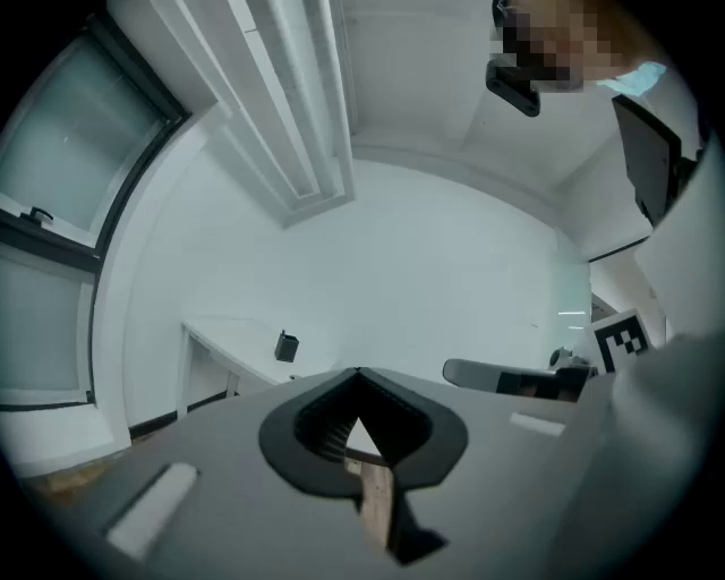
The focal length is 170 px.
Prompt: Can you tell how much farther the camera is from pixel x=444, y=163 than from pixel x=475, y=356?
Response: about 513 millimetres

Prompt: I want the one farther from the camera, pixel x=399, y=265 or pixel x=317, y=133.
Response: pixel x=399, y=265

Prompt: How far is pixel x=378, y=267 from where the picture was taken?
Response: about 1280 millimetres

